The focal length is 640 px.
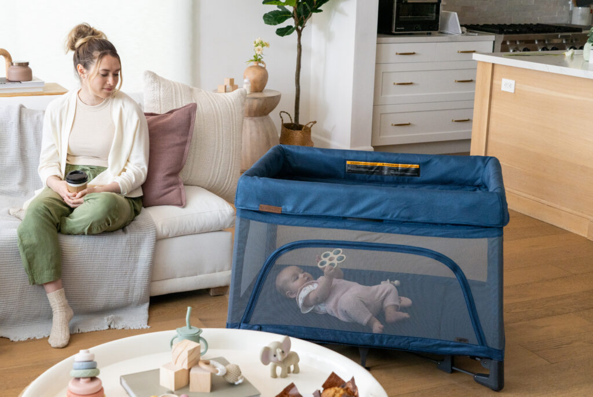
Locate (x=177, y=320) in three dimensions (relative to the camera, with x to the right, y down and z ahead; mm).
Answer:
(-444, 457, 2396)

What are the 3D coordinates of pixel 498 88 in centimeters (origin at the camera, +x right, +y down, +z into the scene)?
(121, -66, 383)

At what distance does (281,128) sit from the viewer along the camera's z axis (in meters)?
4.96

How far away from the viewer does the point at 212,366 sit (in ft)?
4.44

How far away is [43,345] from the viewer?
2191mm

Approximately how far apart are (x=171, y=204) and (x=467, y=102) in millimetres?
3121

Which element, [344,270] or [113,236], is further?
[113,236]

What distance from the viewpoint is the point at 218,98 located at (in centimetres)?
282

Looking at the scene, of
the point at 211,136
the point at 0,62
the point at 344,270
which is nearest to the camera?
the point at 344,270

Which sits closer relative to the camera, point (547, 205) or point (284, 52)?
point (547, 205)

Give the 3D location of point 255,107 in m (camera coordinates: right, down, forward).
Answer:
(-0.27, -0.59, 4.18)

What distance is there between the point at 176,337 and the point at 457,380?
103 centimetres

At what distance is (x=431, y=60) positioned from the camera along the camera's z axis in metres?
4.73

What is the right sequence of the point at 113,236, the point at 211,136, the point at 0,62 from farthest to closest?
1. the point at 0,62
2. the point at 211,136
3. the point at 113,236

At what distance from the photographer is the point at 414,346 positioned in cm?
199

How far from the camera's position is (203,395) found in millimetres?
1307

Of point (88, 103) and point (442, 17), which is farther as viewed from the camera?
point (442, 17)

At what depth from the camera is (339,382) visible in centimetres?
130

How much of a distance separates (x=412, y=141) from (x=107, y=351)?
3.71 meters

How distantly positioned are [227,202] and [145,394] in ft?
5.23

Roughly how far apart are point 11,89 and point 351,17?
235 centimetres

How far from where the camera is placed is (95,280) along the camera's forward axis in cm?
231

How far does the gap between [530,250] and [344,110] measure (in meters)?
1.91
